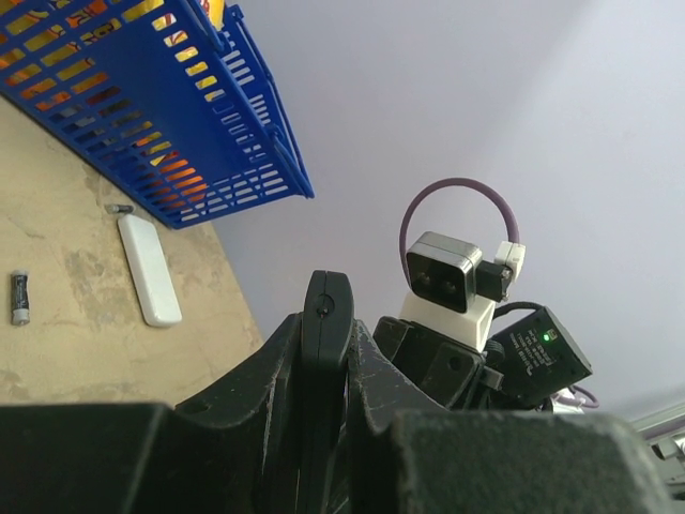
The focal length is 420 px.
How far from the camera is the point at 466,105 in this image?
75.1 cm

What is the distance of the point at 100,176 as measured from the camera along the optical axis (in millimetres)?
478

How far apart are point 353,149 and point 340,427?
70.2 centimetres

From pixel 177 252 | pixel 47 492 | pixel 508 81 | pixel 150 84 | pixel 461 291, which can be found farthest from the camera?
pixel 508 81

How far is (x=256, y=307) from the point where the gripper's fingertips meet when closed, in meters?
0.671

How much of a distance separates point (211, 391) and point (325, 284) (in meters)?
0.049

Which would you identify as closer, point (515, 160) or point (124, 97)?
point (124, 97)

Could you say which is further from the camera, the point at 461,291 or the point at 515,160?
the point at 515,160

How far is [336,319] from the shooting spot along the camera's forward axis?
116mm

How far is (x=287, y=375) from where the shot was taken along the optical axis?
0.312 feet

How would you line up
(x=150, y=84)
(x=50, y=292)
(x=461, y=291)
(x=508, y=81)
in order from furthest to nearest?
(x=508, y=81) → (x=150, y=84) → (x=50, y=292) → (x=461, y=291)

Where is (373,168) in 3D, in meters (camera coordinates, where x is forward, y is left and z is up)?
(0.769, -0.044, 0.169)

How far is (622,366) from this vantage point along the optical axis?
0.748 metres

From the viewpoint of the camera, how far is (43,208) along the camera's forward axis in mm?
372

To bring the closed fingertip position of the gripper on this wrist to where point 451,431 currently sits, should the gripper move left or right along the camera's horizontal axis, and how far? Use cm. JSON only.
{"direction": "right", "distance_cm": 1.6}

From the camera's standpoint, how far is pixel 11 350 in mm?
289

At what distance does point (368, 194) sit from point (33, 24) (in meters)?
0.528

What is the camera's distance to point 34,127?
1.330 ft

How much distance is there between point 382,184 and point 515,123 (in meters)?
0.261

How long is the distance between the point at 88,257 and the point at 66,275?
4.1cm

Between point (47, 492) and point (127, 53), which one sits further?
point (127, 53)

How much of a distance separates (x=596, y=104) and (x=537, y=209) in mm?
210

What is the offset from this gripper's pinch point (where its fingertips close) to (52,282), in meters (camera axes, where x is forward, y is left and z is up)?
(0.201, 0.243, 0.006)

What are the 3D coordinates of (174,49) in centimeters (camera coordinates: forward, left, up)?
(37.4, 15.8, 19.1)

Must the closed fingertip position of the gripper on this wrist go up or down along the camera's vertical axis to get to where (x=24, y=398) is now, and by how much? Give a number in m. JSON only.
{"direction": "down", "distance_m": 0.071}

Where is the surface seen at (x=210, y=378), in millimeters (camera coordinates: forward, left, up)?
(532, 178, -151)

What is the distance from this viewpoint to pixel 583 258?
74.5 cm
